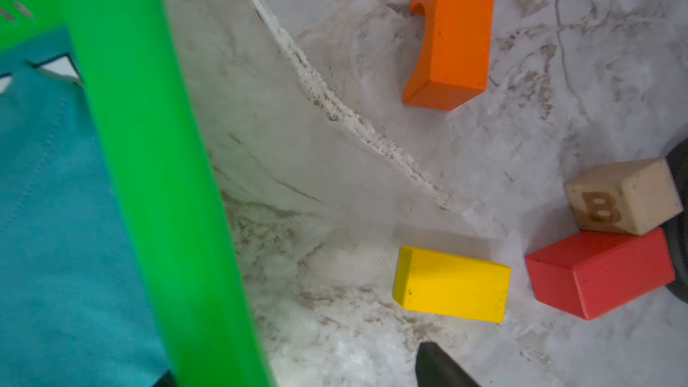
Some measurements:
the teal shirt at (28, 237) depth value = 11 centimeters.
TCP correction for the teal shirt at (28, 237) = Left by 13 centimeters; up by 3 centimeters.
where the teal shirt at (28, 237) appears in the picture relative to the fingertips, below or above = Above.
